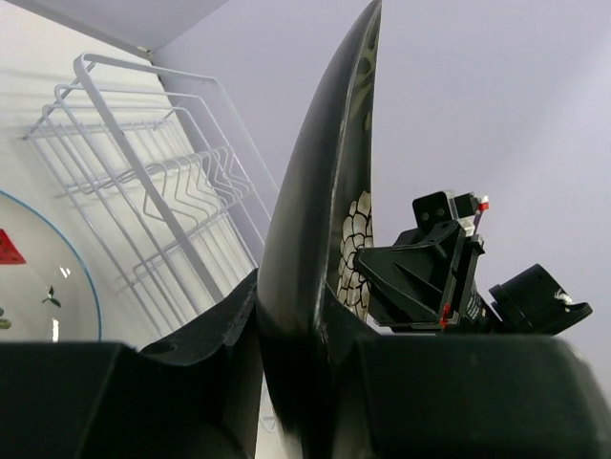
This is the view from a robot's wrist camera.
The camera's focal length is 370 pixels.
Need the closer of the spot at column 293, row 321 and the spot at column 592, row 156 to the camera.
[A] the spot at column 592, row 156
[B] the spot at column 293, row 321

[B]

Tell me the distance from the viewpoint to the spot at column 416, row 229.
[A] 36.4cm
[B] 12.9cm
[C] 21.6cm
[D] 61.1cm

[A]

Are the camera and the spot at column 264, row 121 separated by more than 40cm?
[A] No
[B] Yes

[B]

distance camera the spot at column 16, row 147
[A] 18.4cm
[B] 62.0cm
[C] 33.8cm

[C]

Now find how far the spot at column 416, row 229 is from the spot at column 558, row 273.
[A] 182.0cm
[B] 387.5cm
[C] 85.5cm
[D] 40.2cm

[D]

Tell me the distance between the camera and the spot at column 558, row 273.
[A] 34.1cm
[B] 108.8cm
[C] 60.9cm

[C]

